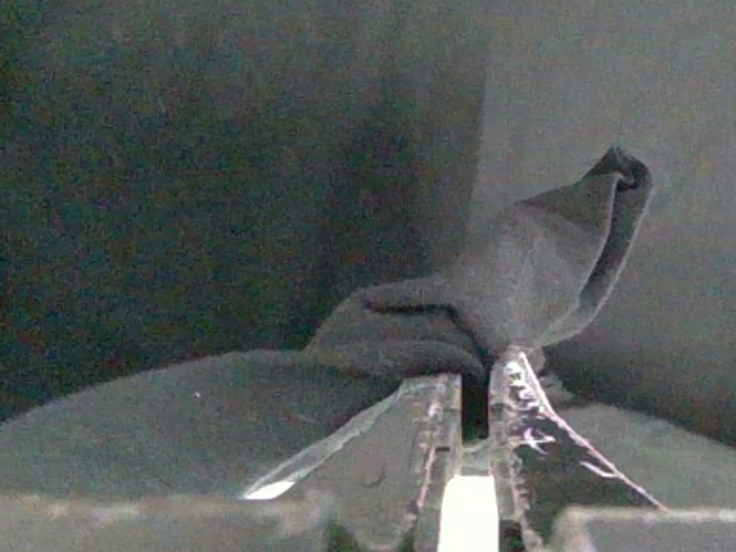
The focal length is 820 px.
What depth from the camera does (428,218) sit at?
0.302 metres

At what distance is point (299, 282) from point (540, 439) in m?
0.201

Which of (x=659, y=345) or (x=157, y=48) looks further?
(x=659, y=345)

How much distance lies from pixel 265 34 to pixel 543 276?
15.6cm

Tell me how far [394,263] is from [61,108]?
0.120 m

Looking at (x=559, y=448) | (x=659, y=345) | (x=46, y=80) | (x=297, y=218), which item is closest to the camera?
(x=559, y=448)

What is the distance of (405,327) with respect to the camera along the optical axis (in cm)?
14.5

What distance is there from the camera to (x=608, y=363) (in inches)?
13.67

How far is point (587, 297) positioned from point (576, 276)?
0.036ft

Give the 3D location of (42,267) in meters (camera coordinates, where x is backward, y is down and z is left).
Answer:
(-0.263, -0.003, 0.097)

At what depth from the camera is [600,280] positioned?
0.524 ft

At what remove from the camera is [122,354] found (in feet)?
0.907

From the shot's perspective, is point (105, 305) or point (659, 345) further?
point (659, 345)

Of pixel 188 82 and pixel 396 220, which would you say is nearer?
pixel 188 82

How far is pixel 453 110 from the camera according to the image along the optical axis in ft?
0.971

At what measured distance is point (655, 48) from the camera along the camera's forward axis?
0.319 m

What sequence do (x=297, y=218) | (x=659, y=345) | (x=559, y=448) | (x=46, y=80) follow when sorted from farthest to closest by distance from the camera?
(x=659, y=345) → (x=297, y=218) → (x=46, y=80) → (x=559, y=448)

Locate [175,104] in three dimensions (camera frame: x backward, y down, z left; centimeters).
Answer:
(-26.4, -5.4, 5.9)

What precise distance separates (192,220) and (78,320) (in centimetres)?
4.7

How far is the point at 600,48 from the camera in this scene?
0.310 metres

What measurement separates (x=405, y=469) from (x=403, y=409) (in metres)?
0.021

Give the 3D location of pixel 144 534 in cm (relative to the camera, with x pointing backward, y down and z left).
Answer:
(-3.5, 1.1, 0.9)

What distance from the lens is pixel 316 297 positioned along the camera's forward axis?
29.5cm
